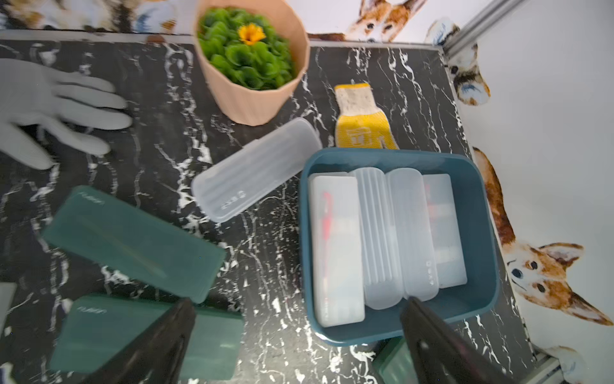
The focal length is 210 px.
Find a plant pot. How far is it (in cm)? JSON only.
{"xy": [250, 107], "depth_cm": 28.0}
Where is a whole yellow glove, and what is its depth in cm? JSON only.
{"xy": [363, 127], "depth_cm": 41.5}
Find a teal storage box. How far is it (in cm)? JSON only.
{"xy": [461, 301], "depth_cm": 37.6}
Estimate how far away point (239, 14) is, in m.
0.24
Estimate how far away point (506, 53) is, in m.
0.48
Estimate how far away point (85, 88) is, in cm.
27.9
